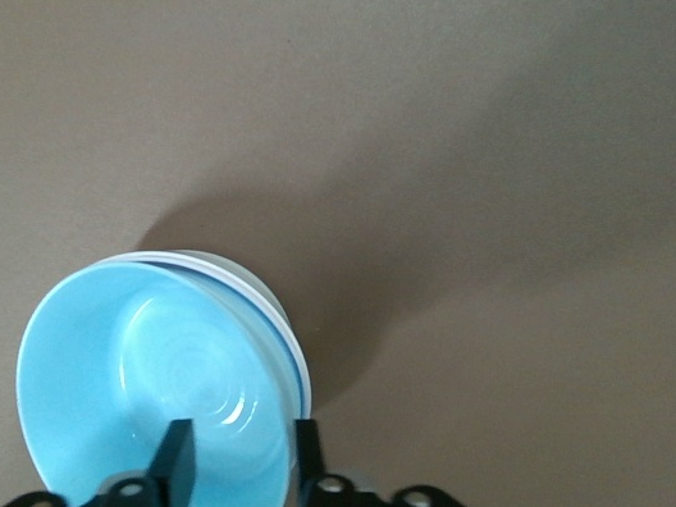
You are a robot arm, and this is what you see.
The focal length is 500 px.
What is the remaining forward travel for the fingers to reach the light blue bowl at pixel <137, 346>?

Approx. 2.0 in.

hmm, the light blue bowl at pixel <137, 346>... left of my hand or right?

Should be left.

